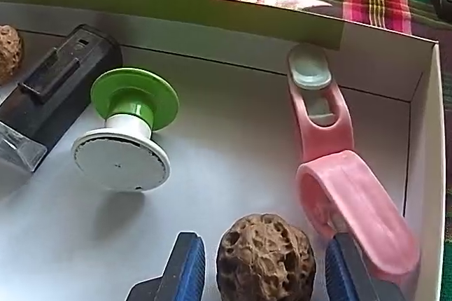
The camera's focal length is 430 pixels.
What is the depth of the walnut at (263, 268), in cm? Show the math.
Actual size ≈ 2.7 cm
Edges: (217, 268), (315, 268)
Size in pixels = 315 - 217 = 98 px
Depth = focal length · actual size / size in pixels = 430 · 2.7 / 98 = 11.8 cm
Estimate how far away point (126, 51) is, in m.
0.196
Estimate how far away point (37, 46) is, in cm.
19.9
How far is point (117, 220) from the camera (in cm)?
14.4
